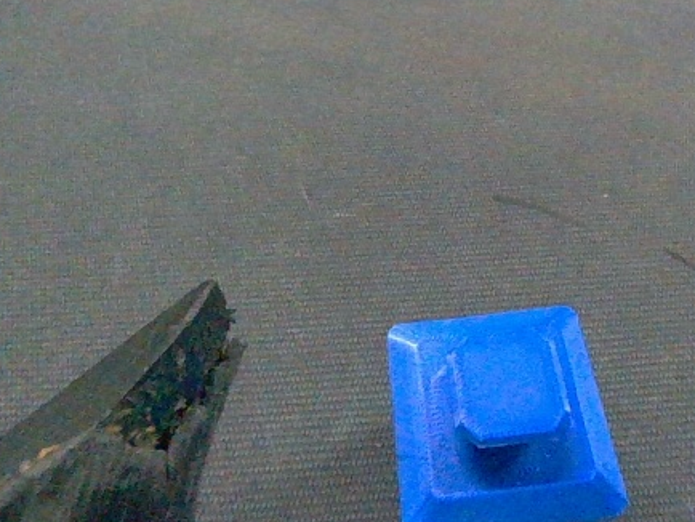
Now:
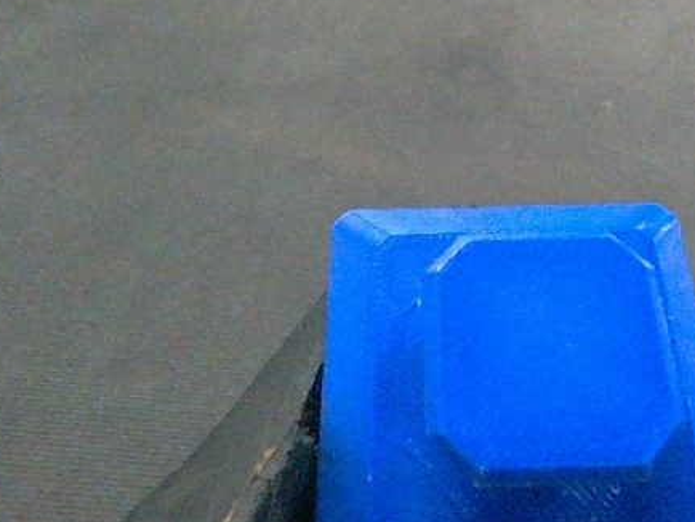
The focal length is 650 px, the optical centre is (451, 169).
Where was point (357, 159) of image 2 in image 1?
[279, 27]
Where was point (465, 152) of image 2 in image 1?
[426, 1]
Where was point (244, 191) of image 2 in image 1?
[119, 93]
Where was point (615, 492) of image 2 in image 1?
moved
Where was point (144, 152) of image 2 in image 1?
out of view
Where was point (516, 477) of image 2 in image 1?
moved
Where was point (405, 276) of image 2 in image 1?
moved
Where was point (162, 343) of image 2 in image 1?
[5, 341]
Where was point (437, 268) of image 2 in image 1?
moved
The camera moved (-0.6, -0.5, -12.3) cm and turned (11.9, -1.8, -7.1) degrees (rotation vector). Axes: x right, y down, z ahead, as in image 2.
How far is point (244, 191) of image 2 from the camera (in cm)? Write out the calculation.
In image 1: (119, 93)
Lens distortion: small
Corrected for the turn = (119, 93) rotated by (-11.9, 1.8, 7.1) degrees = (150, 190)
Shift in x = 150 - 244 = -94 px
Pixels from centre = 150 - 451 = -301 px
Depth = (focal length · move right - pixels from centre · move ahead) / shift = (650 · (-0.6) - (-301) · (-12.3)) / (-94) = (-390 - 3702.3) / (-94) = -4092.3 / (-94) = 43.5 cm
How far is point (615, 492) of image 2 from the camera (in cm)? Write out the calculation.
In image 1: it moved, so can't triangulate
Depth ≈ 6.3 cm
